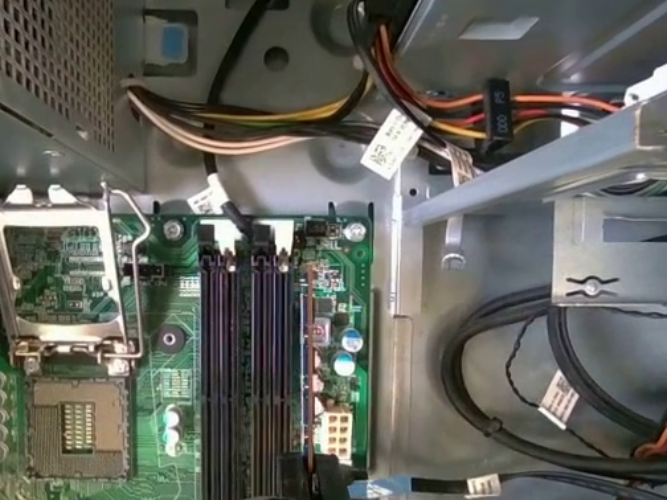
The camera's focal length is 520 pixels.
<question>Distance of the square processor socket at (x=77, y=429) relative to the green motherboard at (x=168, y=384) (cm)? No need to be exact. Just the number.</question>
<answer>4</answer>
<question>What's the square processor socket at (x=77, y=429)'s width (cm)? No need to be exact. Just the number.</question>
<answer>4</answer>
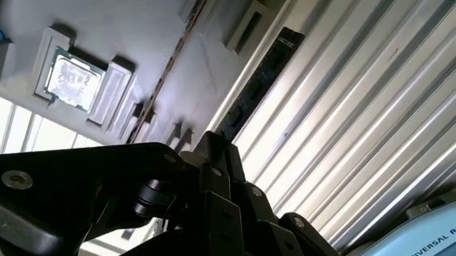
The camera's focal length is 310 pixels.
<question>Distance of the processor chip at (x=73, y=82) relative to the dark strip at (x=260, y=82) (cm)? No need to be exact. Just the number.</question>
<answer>15</answer>
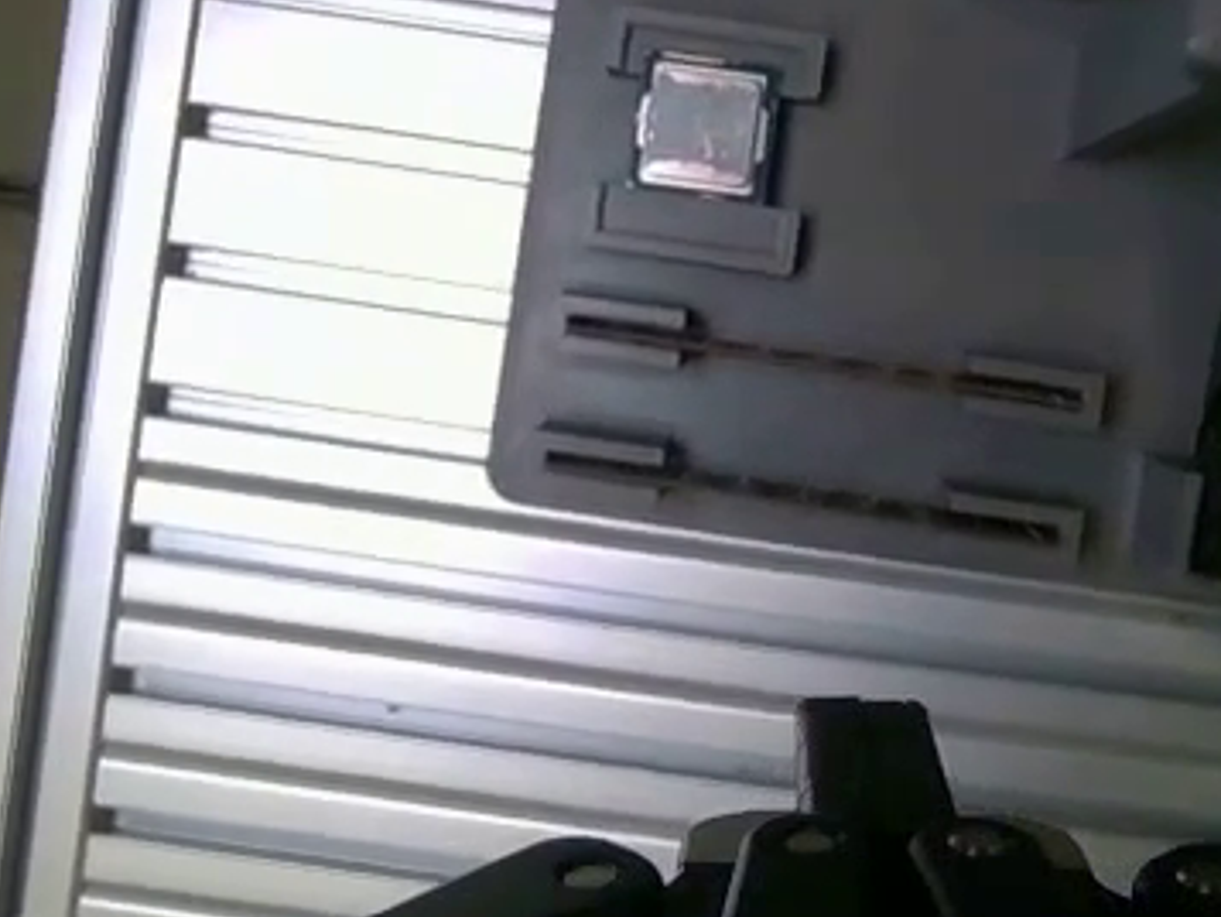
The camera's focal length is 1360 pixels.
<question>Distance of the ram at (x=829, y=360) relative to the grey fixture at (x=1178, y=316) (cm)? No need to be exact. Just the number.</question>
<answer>10</answer>
